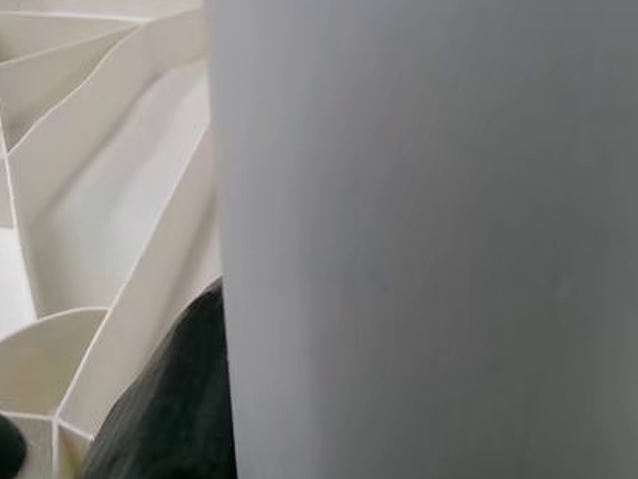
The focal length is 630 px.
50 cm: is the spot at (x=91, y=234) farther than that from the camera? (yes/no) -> no
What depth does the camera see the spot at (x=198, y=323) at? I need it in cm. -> It's about 6.9 cm away.
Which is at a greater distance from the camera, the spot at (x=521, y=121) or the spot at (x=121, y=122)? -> Probably the spot at (x=121, y=122).
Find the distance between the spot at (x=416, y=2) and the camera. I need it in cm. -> The spot at (x=416, y=2) sits about 4.3 cm away.
